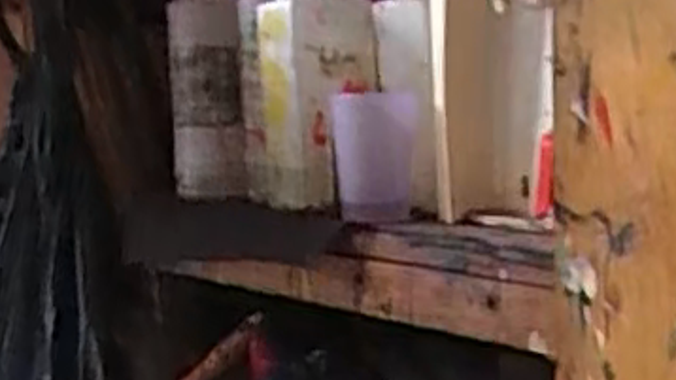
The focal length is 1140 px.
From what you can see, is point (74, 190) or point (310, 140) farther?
point (74, 190)

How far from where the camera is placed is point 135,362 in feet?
4.135

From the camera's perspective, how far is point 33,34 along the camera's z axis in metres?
1.239

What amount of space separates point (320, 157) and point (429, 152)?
0.335 ft

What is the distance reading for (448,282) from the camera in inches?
33.70

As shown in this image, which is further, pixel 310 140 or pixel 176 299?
pixel 176 299

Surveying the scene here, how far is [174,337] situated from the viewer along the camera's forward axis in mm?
1213

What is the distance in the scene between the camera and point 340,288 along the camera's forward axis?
94.7 cm

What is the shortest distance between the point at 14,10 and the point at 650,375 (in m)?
0.957

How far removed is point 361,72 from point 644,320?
2.104ft

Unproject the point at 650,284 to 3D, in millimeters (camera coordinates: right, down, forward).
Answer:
(126, 38, 463)

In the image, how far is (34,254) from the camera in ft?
4.047

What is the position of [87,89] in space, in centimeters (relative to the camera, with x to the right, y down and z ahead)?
(-29.1, -11.6, 132.4)

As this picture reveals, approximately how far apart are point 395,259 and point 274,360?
1.054 feet

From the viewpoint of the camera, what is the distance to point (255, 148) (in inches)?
45.74

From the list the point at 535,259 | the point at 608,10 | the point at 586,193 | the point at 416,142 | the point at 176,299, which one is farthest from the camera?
the point at 176,299

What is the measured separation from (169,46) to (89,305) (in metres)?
0.304

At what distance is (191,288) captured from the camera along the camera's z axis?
1216mm

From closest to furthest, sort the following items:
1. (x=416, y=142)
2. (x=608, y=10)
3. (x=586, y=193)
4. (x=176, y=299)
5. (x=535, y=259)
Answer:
1. (x=608, y=10)
2. (x=586, y=193)
3. (x=535, y=259)
4. (x=416, y=142)
5. (x=176, y=299)

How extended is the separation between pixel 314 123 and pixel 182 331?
29.1 cm

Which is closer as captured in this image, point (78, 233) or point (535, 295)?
point (535, 295)

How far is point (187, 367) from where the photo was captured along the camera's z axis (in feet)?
3.960

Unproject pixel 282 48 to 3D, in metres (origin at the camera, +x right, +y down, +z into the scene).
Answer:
(-0.052, -0.132, 1.068)
